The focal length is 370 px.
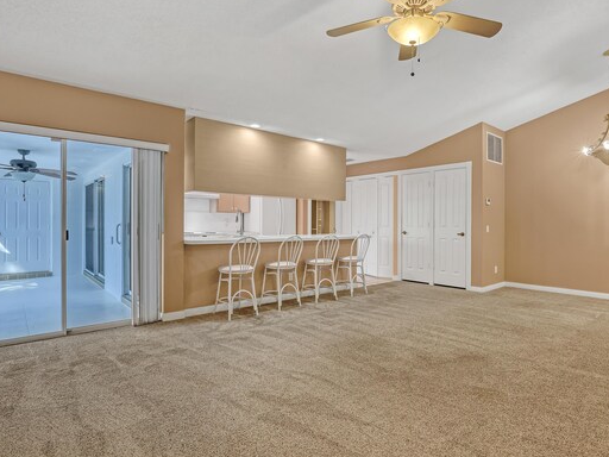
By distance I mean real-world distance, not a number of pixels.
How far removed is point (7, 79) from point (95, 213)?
9.92ft

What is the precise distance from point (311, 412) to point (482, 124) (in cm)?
588

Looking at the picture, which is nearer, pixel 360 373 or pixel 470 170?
pixel 360 373

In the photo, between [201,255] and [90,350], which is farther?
[201,255]

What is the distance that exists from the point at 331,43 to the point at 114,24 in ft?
6.37

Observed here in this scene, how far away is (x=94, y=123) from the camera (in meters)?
4.13

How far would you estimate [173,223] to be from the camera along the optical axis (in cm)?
469

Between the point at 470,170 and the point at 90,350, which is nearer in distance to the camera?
the point at 90,350

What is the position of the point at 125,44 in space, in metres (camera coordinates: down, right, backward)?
(-1.67, -1.62, -3.41)

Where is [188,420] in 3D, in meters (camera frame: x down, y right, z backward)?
(1.17, -0.70, -2.33)

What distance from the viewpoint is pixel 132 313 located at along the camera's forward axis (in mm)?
4479

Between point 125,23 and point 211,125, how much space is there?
85.5 inches

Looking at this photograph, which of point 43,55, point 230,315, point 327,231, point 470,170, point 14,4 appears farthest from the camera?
point 327,231

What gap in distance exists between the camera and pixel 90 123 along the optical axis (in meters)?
4.11

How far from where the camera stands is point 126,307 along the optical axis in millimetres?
5143

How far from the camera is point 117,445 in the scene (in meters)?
2.10

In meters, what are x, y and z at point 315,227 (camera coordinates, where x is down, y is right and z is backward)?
(-0.02, 0.27, -8.12)

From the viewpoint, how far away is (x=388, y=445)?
2008 mm

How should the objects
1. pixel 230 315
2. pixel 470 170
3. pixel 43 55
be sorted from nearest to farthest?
1. pixel 43 55
2. pixel 230 315
3. pixel 470 170

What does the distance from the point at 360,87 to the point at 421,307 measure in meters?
3.18

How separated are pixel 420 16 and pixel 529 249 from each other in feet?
18.8

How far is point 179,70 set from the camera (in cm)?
390

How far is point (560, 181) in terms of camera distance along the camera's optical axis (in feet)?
20.2
